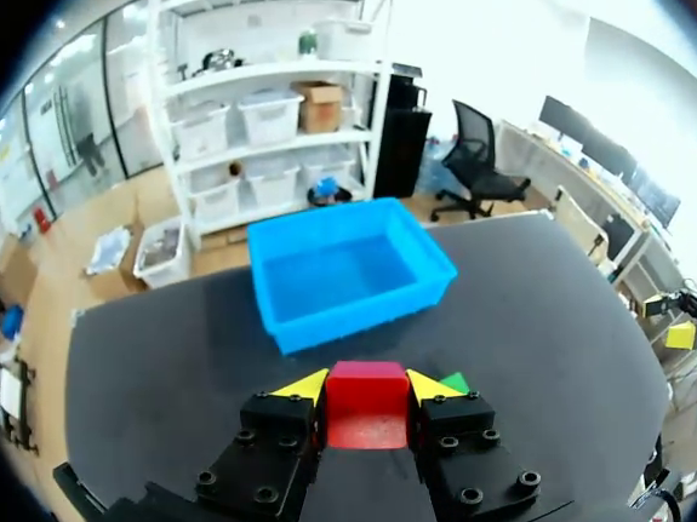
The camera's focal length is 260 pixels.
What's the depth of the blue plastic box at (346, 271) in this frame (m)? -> 0.37 metres
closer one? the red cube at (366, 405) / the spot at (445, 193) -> the red cube at (366, 405)
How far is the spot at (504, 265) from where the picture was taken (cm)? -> 41 centimetres
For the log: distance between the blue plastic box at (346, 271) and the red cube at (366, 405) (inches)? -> 11 inches
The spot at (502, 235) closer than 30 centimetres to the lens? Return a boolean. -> false
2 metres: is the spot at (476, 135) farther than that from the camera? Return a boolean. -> false
